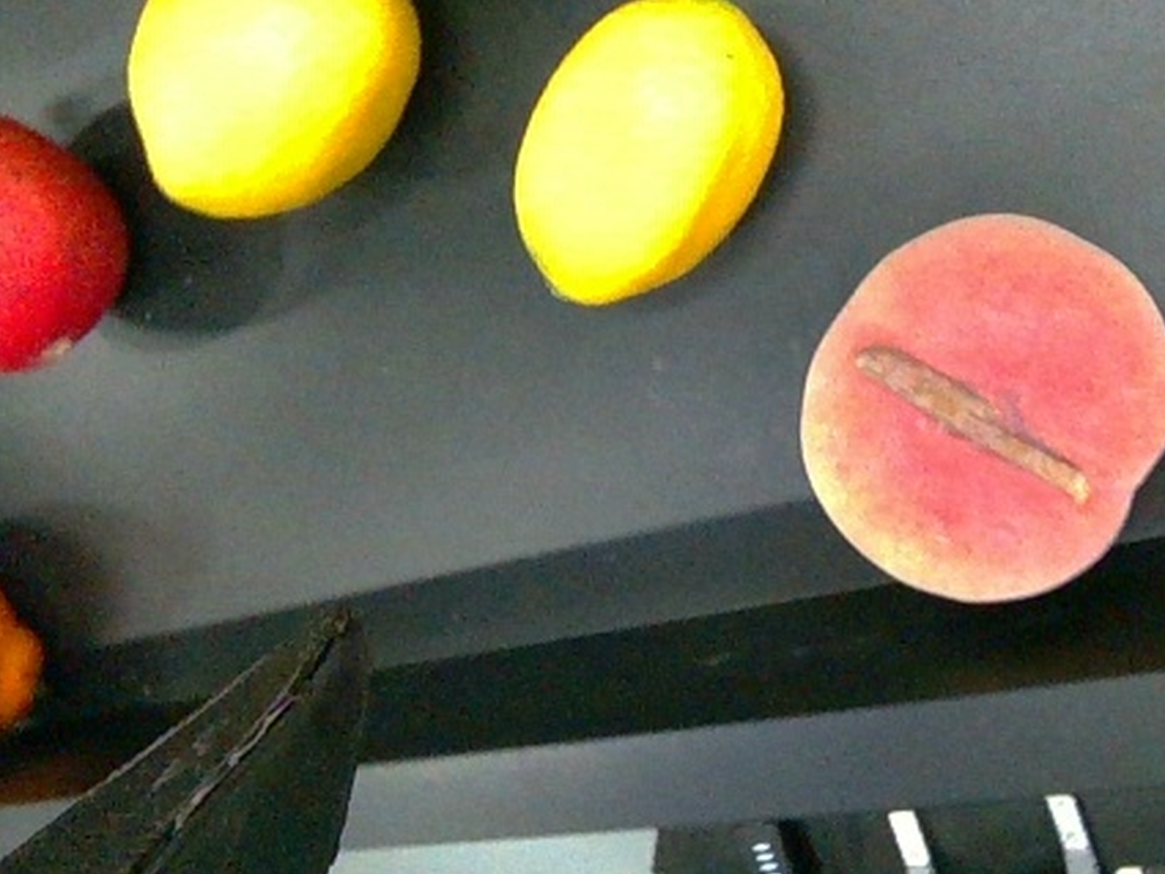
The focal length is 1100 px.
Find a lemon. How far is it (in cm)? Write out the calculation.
Location: (280, 39)
Endpoints: (130, 101), (416, 15)
Span in the image = √((416 - 130)² + (101 - 15)²) = 299 px
Actual span ≈ 7.6 cm
Distance = focal length × actual span / span in the image = 1100 × 7.6 / 299 = 28.0 cm
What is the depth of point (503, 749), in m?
0.267
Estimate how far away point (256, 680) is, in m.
0.085
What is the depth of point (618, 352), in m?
0.310
